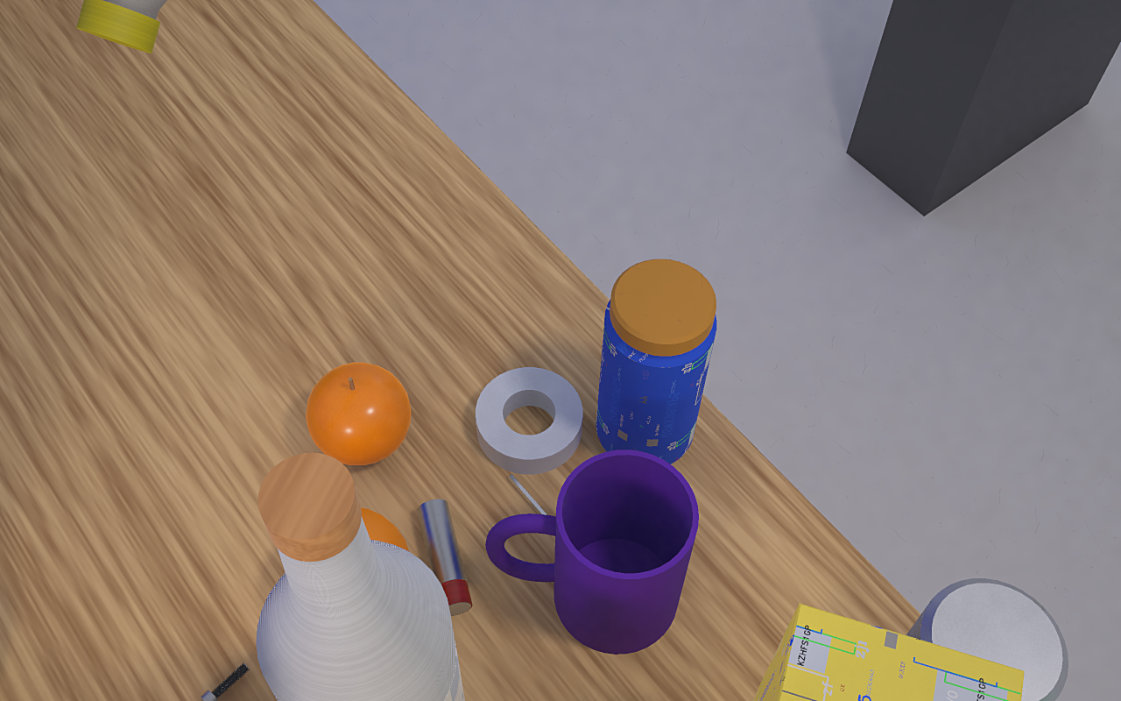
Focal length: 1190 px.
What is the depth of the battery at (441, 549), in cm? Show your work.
Real span ≈ 6.7 cm
Edge pixels: (430, 501), (458, 614)
Apparent span = √((458 - 430)² + (614 - 501)²) = 116 px
Distance = focal length · real span / apparent span = 1190 · 6.7 / 116 = 68.7 cm
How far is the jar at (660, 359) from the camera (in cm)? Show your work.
Real span ≈ 5.8 cm
Edge pixels: (601, 348), (707, 369)
Apparent span = √((707 - 601)² + (369 - 348)²) = 108 px
Distance = focal length · real span / apparent span = 1190 · 5.8 / 108 = 63.9 cm
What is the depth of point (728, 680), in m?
0.65
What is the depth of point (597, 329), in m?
0.77
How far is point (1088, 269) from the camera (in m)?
1.72
